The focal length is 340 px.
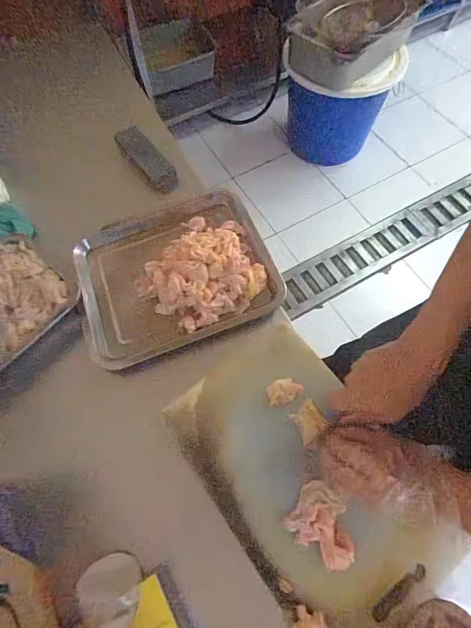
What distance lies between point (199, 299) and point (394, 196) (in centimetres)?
160.8

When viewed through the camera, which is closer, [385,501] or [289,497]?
[385,501]

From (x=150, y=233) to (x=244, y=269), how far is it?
0.185 metres

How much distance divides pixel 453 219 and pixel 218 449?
165.0 centimetres

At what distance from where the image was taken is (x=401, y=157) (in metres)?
1.766

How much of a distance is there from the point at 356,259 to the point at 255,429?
49.34 inches

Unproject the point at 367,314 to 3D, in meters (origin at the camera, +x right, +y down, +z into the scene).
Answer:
(0.547, 0.003, 1.432)

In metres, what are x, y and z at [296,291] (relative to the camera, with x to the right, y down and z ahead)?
(0.257, -0.094, 1.454)

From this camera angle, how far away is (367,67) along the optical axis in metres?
1.322

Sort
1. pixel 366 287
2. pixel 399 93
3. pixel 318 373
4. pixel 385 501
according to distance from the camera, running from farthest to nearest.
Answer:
pixel 399 93 → pixel 366 287 → pixel 318 373 → pixel 385 501

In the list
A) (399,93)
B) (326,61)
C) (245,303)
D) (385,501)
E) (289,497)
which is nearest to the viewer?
(385,501)

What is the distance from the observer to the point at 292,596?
386mm

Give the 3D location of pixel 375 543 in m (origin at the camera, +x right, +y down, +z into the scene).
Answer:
(0.159, 0.259, 0.390)

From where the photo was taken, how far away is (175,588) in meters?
0.400

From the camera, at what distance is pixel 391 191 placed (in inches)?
68.86

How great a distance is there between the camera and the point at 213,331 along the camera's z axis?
1.669 ft

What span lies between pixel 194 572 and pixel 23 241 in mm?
541

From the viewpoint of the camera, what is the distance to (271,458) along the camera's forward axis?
0.445 meters

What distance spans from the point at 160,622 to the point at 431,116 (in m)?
2.315

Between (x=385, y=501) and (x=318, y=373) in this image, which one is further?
(x=318, y=373)

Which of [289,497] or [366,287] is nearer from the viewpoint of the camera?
[289,497]

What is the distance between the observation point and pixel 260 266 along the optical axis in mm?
546

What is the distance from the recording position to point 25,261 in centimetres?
53.7
